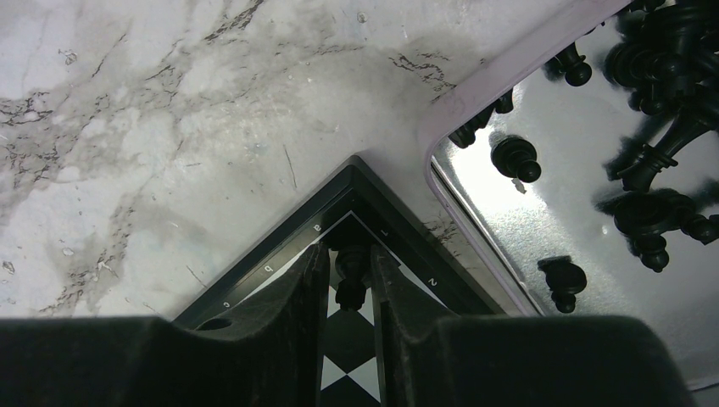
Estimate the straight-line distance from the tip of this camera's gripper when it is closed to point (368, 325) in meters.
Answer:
0.045

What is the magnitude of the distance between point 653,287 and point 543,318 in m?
0.179

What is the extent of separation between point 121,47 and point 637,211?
218mm

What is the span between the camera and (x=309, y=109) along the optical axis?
0.153 m

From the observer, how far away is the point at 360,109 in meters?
0.150

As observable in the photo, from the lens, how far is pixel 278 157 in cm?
16.2

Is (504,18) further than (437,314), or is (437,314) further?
(504,18)

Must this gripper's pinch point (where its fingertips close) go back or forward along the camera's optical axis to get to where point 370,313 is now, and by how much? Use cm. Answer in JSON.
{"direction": "forward", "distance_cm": 2.1}

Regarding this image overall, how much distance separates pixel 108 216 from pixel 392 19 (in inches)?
6.48

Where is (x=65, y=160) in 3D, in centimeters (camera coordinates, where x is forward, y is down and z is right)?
(17.3, -2.1, -14.1)

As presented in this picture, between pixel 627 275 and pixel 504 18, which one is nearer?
pixel 504 18

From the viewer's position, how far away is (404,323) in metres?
0.071

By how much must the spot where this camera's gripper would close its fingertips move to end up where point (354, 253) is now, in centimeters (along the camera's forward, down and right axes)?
(0.8, 0.2, 0.2)

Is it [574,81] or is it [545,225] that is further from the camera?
[545,225]

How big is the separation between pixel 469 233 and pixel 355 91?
0.080 metres

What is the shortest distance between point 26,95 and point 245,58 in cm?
10.4

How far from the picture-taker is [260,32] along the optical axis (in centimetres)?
14.3

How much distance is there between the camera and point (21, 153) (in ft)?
0.571

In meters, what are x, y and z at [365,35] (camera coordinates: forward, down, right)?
(0.139, -0.065, 0.002)

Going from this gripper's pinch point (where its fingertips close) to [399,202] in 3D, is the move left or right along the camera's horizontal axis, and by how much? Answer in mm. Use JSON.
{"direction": "right", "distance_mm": 22}

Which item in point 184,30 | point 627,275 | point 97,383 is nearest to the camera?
point 97,383

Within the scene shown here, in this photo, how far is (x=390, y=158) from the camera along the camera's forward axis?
15.7 centimetres

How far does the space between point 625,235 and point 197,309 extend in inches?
7.87

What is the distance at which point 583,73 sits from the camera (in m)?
0.124

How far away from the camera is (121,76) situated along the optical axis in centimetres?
15.5

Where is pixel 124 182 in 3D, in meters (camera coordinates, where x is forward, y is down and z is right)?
(0.175, -0.011, -0.114)

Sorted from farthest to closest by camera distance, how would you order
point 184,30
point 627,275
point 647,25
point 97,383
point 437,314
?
point 627,275 → point 184,30 → point 647,25 → point 437,314 → point 97,383
